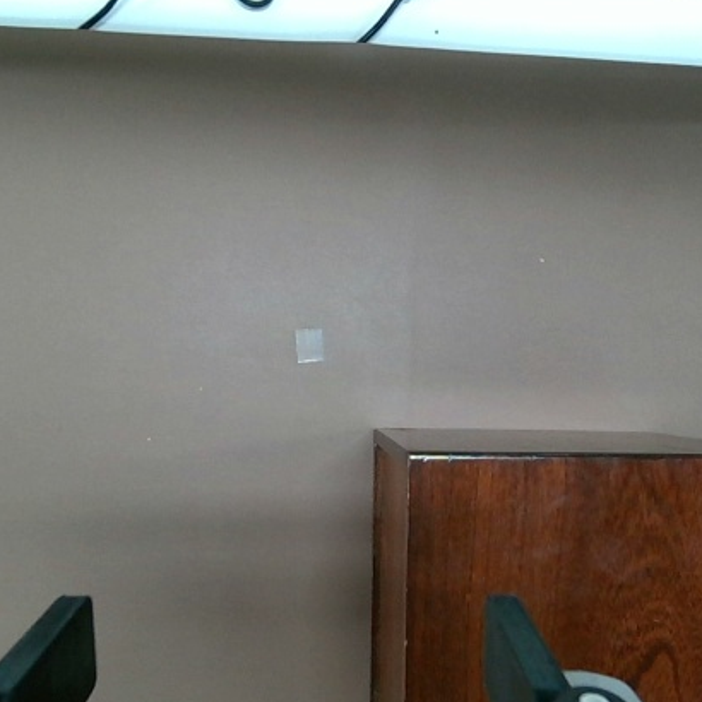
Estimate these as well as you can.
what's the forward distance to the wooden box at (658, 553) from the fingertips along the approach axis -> 23.2 cm.
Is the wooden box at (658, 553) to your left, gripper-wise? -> No.
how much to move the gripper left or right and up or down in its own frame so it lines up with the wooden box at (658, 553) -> 20.9 cm right, 7.3 cm down.
